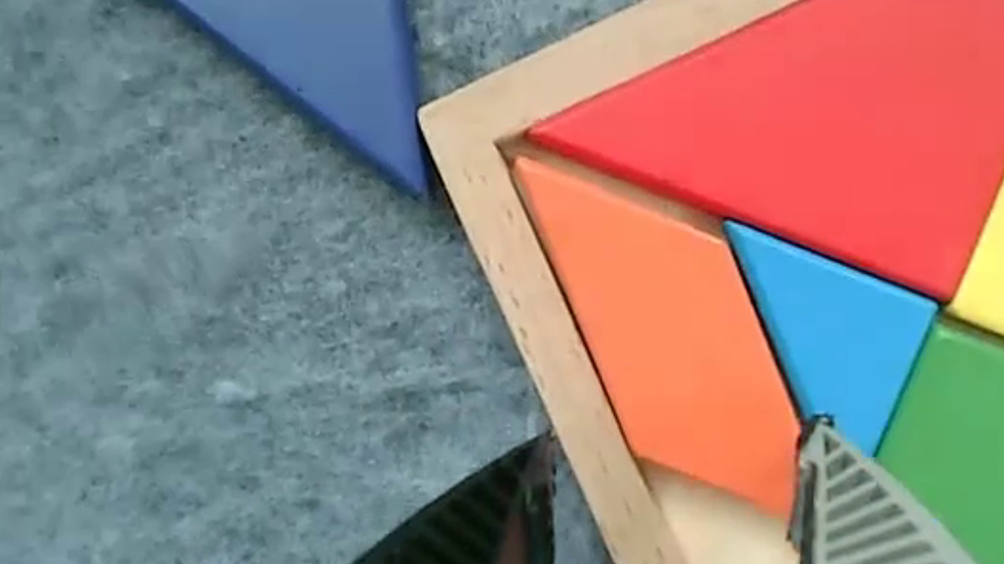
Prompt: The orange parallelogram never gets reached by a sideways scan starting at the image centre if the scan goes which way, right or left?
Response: left

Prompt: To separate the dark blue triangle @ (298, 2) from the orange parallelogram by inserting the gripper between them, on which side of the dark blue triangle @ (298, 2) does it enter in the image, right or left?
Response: right

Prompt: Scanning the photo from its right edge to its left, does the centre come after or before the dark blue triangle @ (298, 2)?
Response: before

